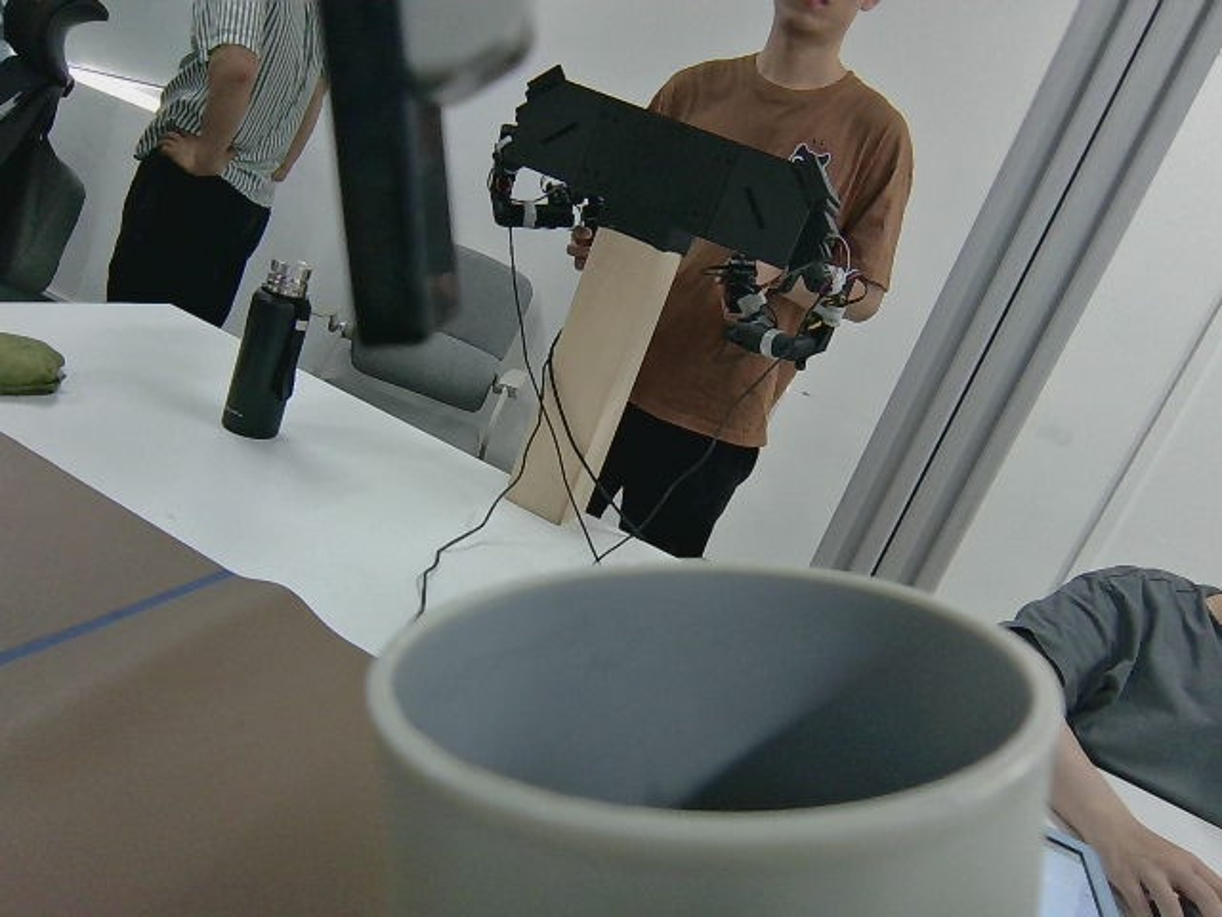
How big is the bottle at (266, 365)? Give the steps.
True size: about 22.7 cm
Endpoints: (248, 438), (292, 264)
Size in pixels = sqrt((292 - 248)^2 + (438 - 264)^2) = 179 px
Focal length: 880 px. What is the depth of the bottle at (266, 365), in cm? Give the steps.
Distance from the camera = focal length * true size / size in pixels = 880 * 22.7 / 179 = 111.6 cm
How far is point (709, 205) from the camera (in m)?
1.070
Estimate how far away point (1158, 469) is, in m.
2.113
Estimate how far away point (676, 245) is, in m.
1.122
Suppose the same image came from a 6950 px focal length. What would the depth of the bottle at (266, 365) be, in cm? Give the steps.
Distance from the camera = focal length * true size / size in pixels = 6950 * 22.7 / 179 = 881.4 cm
